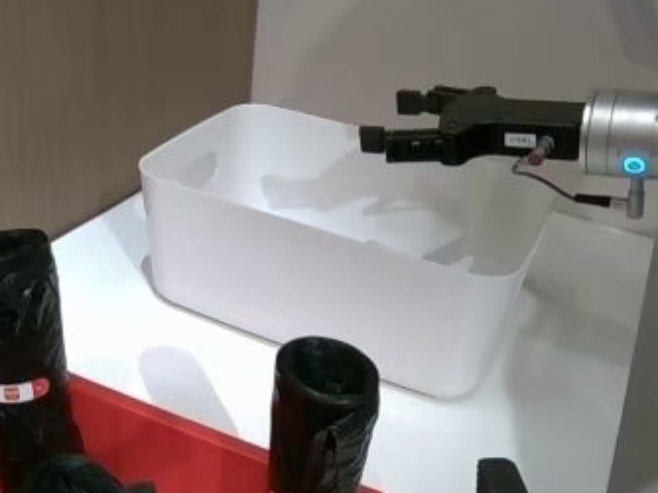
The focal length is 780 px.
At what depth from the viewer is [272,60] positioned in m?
0.927

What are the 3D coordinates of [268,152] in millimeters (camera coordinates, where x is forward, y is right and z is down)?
(724, -57, -87)

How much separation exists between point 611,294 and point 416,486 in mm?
330

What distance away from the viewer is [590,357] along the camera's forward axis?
2.075 feet

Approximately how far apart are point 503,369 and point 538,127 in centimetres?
19.5

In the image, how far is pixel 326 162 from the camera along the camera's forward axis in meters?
0.710

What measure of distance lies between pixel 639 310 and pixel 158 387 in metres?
0.431

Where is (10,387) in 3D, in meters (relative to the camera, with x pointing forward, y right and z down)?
(0.384, -0.161, 0.071)

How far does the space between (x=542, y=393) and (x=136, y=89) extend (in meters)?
0.460

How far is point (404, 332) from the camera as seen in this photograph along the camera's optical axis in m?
0.536

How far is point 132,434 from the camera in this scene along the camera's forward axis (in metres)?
0.428

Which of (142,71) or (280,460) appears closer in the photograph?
(280,460)

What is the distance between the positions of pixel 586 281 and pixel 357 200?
23.0cm

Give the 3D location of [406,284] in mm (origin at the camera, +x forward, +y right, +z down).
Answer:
(516, 51, 25)

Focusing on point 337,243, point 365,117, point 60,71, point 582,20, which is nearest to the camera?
point 337,243

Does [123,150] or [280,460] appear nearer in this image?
[280,460]

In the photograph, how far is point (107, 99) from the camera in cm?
70.6

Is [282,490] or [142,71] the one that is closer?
[282,490]

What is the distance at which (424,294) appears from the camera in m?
0.514

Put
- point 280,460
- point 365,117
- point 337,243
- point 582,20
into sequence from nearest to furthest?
point 280,460 < point 337,243 < point 582,20 < point 365,117

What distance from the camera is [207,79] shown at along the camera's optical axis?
0.859m

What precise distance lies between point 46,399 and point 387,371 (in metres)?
0.249

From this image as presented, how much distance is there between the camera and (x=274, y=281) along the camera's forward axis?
560mm
